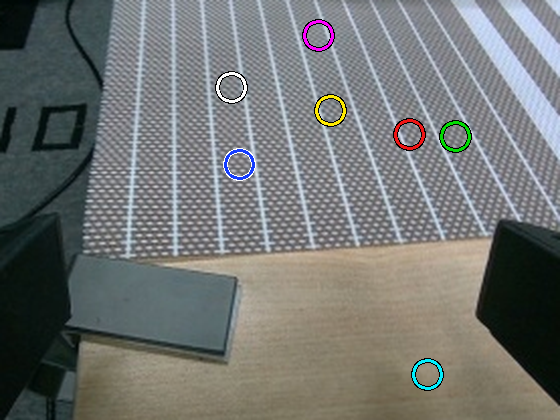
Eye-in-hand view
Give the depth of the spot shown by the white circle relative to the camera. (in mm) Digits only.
163

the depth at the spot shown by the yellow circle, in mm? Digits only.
161

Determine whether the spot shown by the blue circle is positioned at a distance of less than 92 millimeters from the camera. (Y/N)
N

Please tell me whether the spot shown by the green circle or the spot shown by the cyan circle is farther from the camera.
spot shown by the green circle

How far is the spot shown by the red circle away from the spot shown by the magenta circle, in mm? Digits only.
63

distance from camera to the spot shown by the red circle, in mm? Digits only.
158

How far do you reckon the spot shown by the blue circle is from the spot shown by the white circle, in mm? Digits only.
38

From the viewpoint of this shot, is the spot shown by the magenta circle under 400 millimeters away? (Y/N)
Y

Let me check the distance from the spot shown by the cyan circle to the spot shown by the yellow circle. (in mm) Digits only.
94

